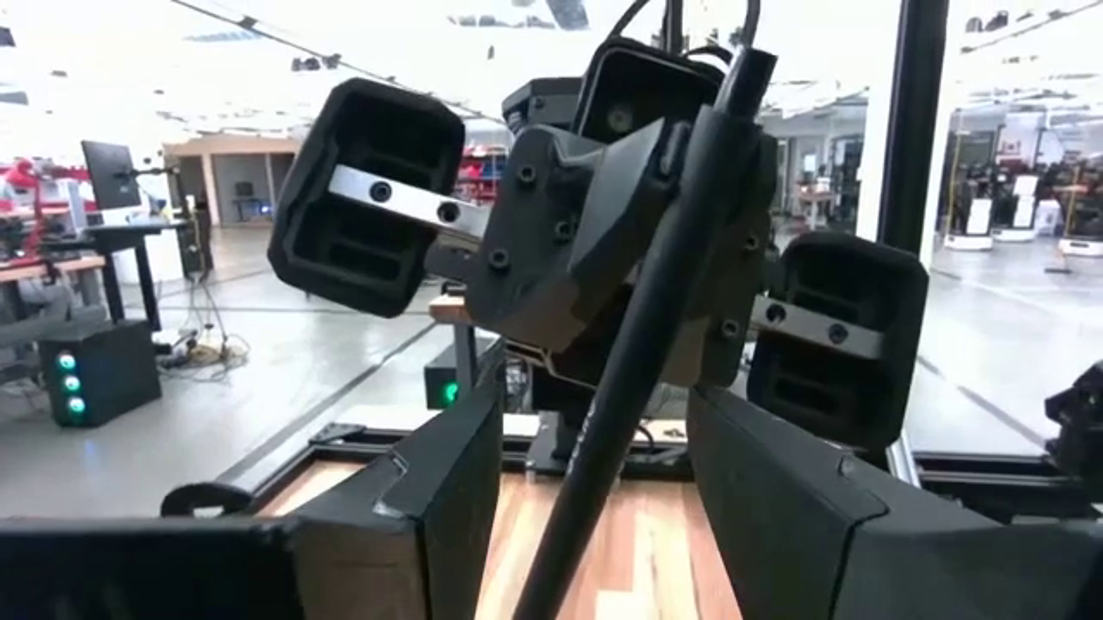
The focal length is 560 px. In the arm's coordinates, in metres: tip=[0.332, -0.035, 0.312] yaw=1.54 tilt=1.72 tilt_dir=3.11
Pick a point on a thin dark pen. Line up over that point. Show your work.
Thin dark pen: pixel (647, 295)
Where the gripper would land: (606, 411)
Offset right in the picture ≈ 0.006 m
Offset up in the picture ≈ -0.006 m (as if seen from straight overhead; perspective puts the point's pixel above the landing spot)
Picture right, in the arm's axes = (cos(yaw), sin(yaw)) = (cos(1.54), sin(1.54)) = (0.031, 1.000)
Picture up, in the arm's axes = (-sin(yaw), cos(yaw)) = (-1.000, 0.031)
Move = offset right × picture right + offset up × picture up = 0.006 × (0.031, 1.000) + (-0.006) × (-1.000, 0.031) = (0.006, 0.006) m
Target = tip + move = (0.332, -0.035) + (0.006, 0.006) = (0.338, -0.029) m
Length of the move = √(0.006² + 0.006²) = 0.008 m
Already lined up (within 0.02 m)? 0.008 < 0.02, so yes
